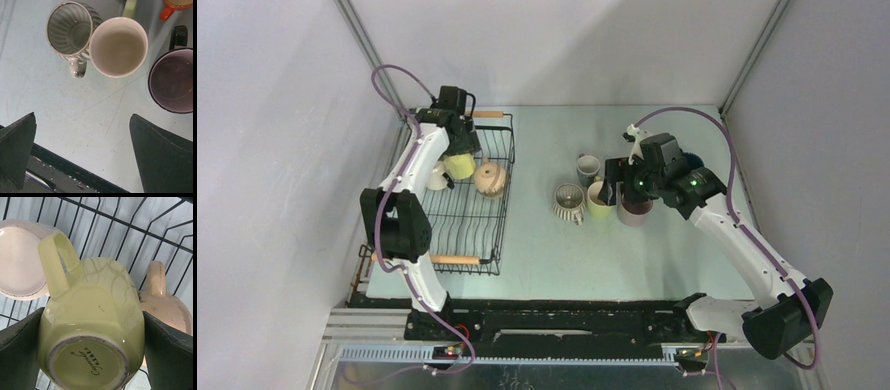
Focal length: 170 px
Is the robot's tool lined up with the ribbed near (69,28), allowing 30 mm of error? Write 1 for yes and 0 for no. 0
